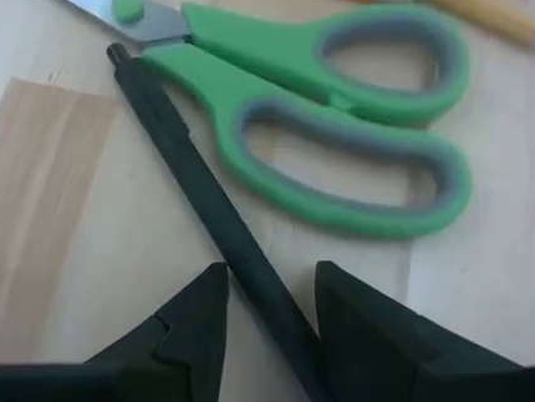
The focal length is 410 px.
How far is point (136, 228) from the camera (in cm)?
10.8
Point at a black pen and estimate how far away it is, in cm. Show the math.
Position in the image: (208, 197)
Edge pixels: (114, 45), (330, 395)
Size in pixels = √((330 − 114)² + (395 − 45)²) = 411 px
Actual size ≈ 11.3 cm
Depth = focal length × actual size ÷ size in pixels = 410 × 11.3 ÷ 411 = 11.3 cm
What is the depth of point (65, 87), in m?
0.119
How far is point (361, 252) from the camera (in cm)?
10.6
